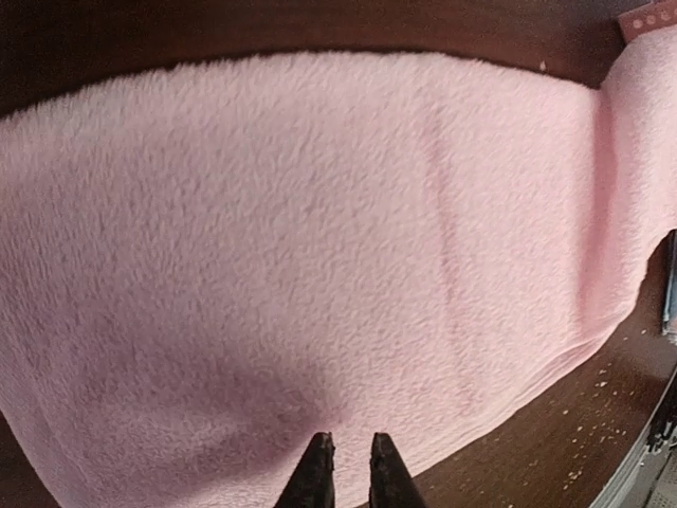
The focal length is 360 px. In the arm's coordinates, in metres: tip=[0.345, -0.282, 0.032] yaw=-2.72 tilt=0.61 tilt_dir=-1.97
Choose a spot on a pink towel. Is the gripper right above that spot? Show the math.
Pink towel: pixel (259, 253)
Going straight down, the gripper lands at: (326, 425)
Error right in the picture ≈ -0.021 m
Error up in the picture ≈ 0.056 m
Picture right, in the arm's axes = (cos(yaw), sin(yaw)) = (cos(-2.72), sin(-2.72)) = (-0.912, -0.409)
Picture up, in the arm's axes = (-sin(yaw), cos(yaw)) = (0.409, -0.912)
Move = error right × picture right + error up × picture up = -0.021 × (-0.912, -0.409) + 0.056 × (0.409, -0.912) = (0.042, -0.042) m
New position = tip + move = (0.345, -0.282) + (0.042, -0.042) = (0.387, -0.324) m
Distance to move = √(0.042² + (-0.042)²) = 0.059 m
Lined up (within 0.02 m)? 0.059 ≥ 0.02, so no
